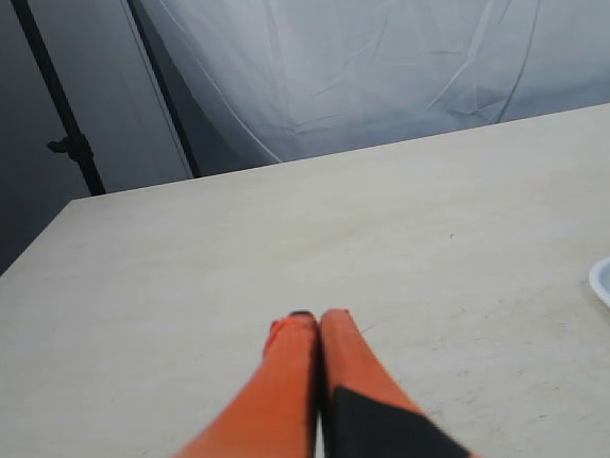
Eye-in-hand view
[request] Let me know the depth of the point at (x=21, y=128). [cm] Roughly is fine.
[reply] 106 centimeters.
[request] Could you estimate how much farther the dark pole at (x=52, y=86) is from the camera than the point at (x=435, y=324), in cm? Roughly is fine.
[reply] 36 centimeters.
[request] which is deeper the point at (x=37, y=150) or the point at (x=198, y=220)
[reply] The point at (x=37, y=150).
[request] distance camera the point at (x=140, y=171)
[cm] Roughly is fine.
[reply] 104 centimeters.
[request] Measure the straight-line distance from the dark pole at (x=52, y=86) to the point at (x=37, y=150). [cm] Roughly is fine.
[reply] 36 centimeters.
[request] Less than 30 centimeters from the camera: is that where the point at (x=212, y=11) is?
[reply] No.
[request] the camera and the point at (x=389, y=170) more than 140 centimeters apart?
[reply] No.
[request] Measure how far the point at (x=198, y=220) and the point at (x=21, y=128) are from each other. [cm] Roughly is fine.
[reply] 63 centimeters.
